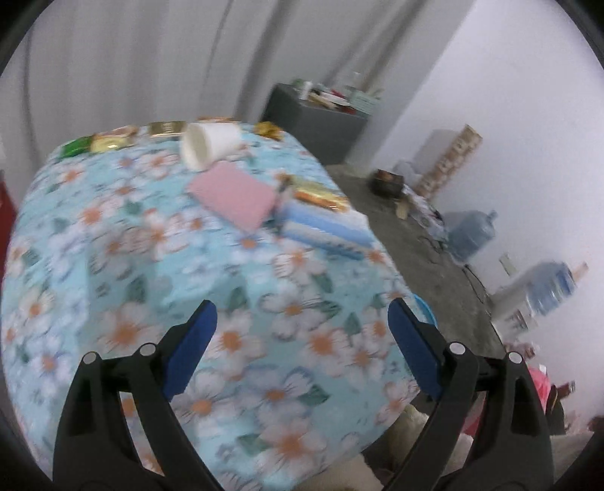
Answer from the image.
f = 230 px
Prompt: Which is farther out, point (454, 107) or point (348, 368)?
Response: Point (454, 107)

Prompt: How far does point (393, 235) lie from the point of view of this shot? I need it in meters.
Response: 1.32 meters

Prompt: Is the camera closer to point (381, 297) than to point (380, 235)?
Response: Yes

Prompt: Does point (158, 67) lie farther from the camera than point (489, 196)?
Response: No

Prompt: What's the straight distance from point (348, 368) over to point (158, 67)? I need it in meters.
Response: 1.08 meters

